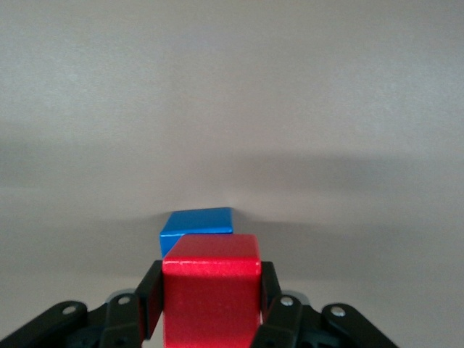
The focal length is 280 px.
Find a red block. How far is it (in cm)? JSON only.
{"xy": [212, 271], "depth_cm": 14.2}
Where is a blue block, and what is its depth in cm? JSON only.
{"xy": [199, 221], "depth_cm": 20.7}
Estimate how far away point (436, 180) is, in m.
0.237
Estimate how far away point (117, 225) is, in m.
0.234
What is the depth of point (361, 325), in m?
0.099
